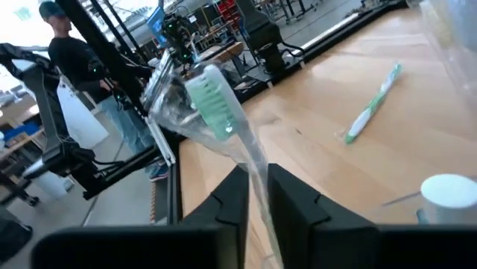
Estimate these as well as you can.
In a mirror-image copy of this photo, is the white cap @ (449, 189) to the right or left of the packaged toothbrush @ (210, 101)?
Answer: left
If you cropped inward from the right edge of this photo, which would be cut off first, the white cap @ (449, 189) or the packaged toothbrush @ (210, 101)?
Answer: the white cap
